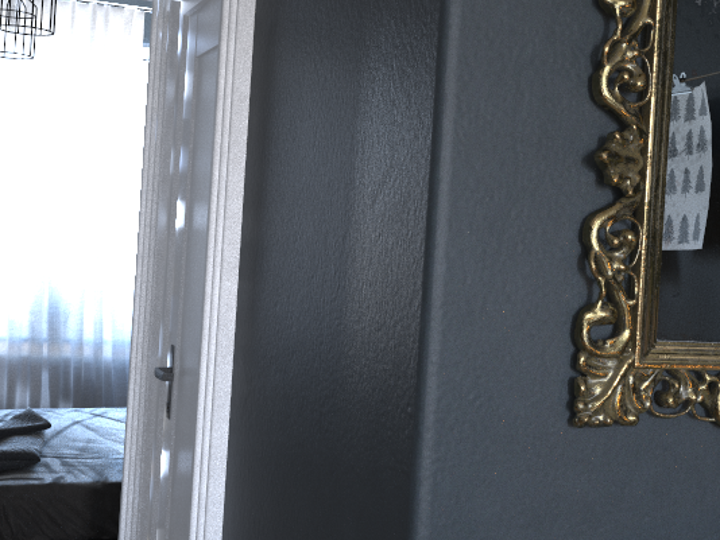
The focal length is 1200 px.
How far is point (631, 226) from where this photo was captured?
1.73m

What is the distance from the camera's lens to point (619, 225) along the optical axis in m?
1.73

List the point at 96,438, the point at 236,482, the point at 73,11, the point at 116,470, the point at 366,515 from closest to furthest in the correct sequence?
the point at 366,515
the point at 236,482
the point at 116,470
the point at 96,438
the point at 73,11

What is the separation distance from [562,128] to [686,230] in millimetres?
248

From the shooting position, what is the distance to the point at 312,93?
2.21 metres

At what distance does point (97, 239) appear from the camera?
703cm

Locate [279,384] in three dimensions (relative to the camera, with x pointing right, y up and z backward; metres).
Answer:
(-0.15, -0.22, -2.31)

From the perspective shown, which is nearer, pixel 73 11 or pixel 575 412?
pixel 575 412

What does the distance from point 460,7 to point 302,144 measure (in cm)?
68

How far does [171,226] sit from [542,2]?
2.02 meters

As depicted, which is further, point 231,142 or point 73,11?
point 73,11

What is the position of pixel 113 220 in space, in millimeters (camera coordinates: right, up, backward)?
(-1419, 291, -7064)

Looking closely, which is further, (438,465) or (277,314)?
(277,314)

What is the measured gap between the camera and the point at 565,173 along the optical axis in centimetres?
169

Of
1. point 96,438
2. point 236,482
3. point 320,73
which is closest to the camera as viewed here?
point 320,73

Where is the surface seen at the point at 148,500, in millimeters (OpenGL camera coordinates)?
(-613, -674, -3575)

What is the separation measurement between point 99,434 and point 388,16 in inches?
142

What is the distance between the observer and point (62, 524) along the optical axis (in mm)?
4416

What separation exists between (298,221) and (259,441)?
0.48 meters

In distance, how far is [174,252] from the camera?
3.51 meters

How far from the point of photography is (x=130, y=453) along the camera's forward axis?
359 cm

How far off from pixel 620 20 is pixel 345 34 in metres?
0.54

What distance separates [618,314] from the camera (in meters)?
1.71
